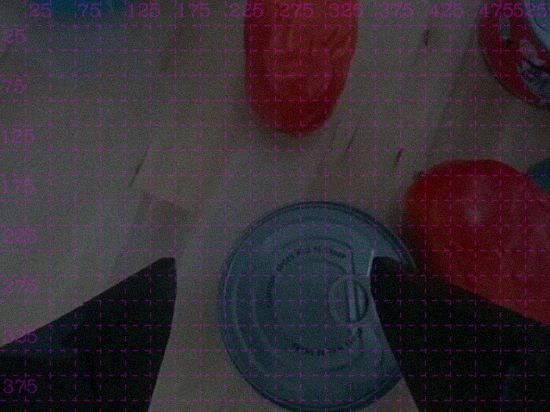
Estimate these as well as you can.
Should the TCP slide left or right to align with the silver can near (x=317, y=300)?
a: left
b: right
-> b: right
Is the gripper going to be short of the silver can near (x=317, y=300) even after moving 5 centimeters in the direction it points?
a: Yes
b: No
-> b: No
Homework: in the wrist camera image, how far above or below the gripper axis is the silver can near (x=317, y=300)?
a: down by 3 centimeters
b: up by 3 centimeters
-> a: down by 3 centimeters
